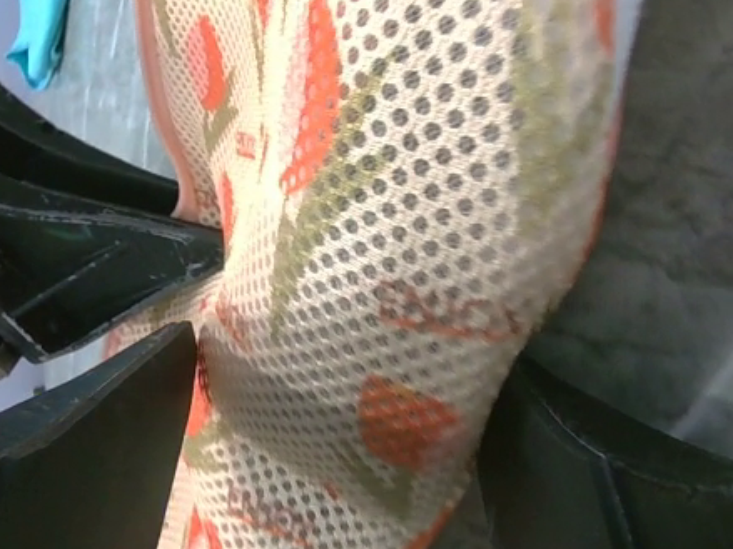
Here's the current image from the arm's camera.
Report the depth value at point (555, 5). Report lengths in meters.
0.080 metres
I'd like the distance from the camera to point (685, 167). Report lengths in meters.
0.109 metres
Give the depth of point (463, 382) relative to the camera. Report lengths in meters.
0.108 metres
I need the actual distance from point (398, 246) to point (555, 5), not the on-screen one. Report lengths in meters.
0.039 metres
How far from the camera would you say point (398, 246) is, in meters?
0.100 metres
How far back from the lens is point (129, 446), in meters?
0.108 metres
Let me know the depth of point (538, 471). Report lengths in meters.
0.092 metres
